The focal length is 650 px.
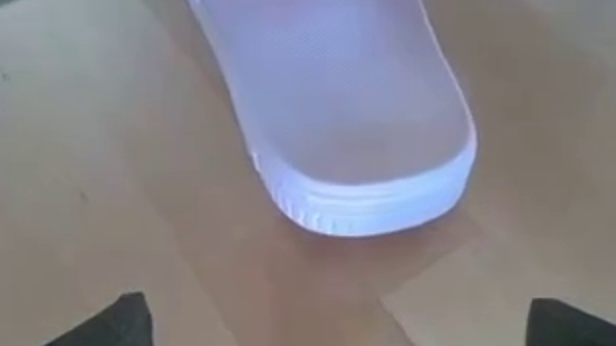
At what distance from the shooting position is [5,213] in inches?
9.85

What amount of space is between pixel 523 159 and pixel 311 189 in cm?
9.5

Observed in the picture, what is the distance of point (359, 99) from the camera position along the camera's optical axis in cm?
24.2

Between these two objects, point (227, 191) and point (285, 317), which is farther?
point (227, 191)

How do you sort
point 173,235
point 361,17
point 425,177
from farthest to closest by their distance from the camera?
point 361,17
point 173,235
point 425,177

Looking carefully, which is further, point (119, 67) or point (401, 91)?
point (119, 67)

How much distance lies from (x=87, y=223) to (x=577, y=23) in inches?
8.98

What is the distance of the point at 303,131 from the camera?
0.231 m

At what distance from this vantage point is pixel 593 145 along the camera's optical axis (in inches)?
10.19

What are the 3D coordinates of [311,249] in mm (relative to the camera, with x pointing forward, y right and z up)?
(236, 1, -28)

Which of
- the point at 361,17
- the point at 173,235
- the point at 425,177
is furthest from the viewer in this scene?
the point at 361,17

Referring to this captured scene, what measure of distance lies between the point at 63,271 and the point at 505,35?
0.211m

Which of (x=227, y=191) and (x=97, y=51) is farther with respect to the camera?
(x=97, y=51)

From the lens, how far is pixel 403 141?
226 millimetres

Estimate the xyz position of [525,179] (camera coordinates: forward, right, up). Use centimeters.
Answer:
(25.0, 8.2, -0.3)

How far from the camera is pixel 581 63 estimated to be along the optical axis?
28.5 cm

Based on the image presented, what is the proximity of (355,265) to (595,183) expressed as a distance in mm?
97

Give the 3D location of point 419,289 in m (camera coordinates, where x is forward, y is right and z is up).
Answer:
(0.225, 0.038, -0.040)

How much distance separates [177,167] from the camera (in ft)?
0.854

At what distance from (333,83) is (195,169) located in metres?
0.064

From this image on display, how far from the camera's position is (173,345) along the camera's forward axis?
0.215m

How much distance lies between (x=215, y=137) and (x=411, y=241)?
9.1 centimetres

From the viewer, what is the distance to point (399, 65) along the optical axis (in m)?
0.253
